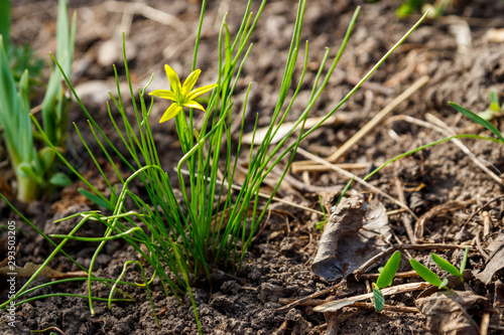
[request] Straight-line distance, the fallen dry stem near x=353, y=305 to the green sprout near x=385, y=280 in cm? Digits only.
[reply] 2.2
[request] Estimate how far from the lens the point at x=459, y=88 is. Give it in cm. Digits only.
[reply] 40.2
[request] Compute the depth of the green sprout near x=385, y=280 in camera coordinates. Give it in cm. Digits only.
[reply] 26.9
